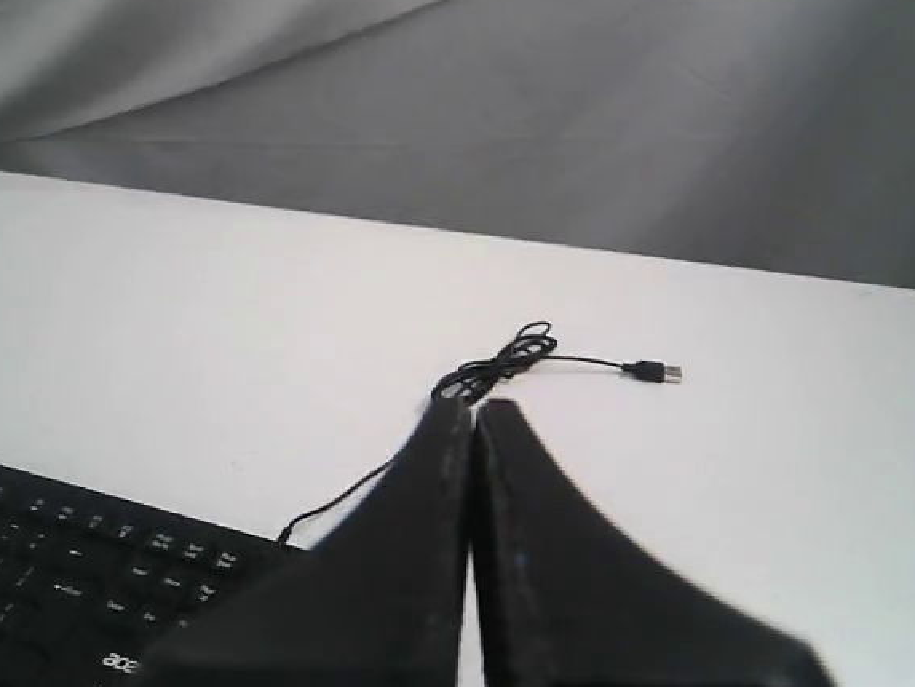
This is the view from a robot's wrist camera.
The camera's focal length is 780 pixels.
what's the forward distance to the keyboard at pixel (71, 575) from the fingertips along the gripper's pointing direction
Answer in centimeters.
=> approximately 22.7cm
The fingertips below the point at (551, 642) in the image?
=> no
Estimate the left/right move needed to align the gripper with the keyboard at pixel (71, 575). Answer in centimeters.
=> 19.8cm to the left
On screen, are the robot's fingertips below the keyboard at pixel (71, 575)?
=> no
